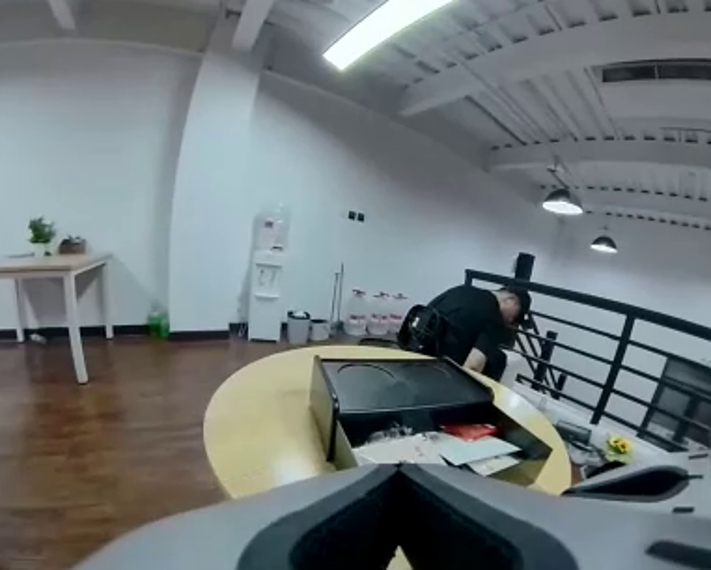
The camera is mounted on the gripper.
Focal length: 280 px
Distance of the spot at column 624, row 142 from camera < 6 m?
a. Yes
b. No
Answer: a
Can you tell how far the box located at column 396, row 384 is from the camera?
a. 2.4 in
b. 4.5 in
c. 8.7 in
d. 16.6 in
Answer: d
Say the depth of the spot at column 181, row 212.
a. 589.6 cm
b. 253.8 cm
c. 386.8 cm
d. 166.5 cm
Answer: b
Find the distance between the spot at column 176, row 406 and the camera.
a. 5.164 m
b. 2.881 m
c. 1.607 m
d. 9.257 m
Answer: c
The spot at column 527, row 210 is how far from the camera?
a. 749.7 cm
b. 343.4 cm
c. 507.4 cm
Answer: c
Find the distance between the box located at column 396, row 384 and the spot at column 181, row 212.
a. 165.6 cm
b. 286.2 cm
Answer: b
